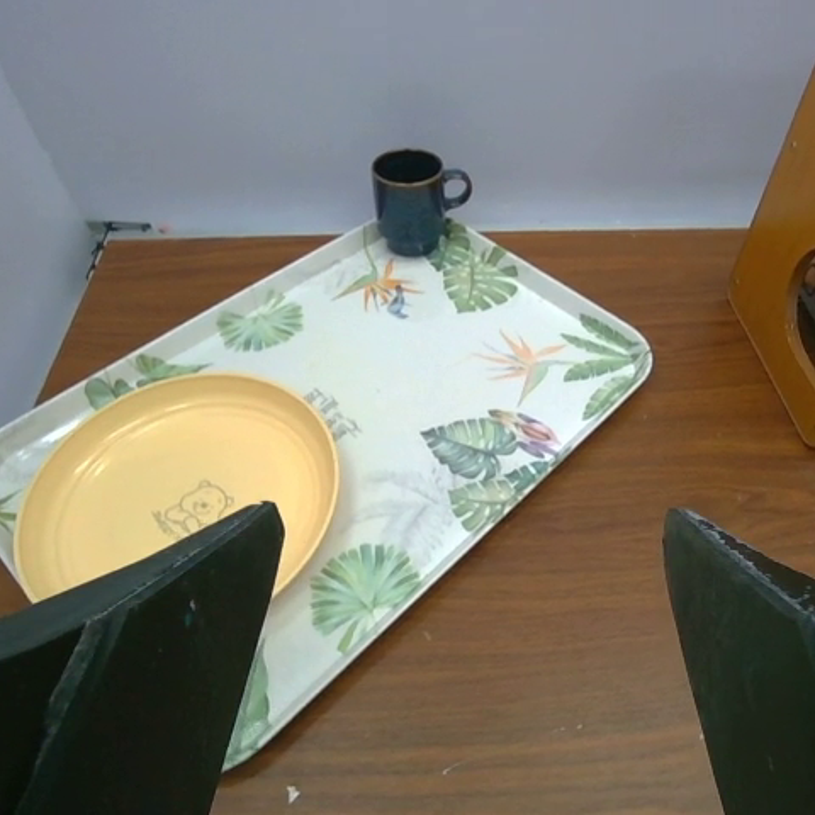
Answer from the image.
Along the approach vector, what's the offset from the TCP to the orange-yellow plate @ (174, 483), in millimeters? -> about 185 mm
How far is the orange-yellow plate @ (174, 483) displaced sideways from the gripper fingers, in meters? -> 0.218 m left
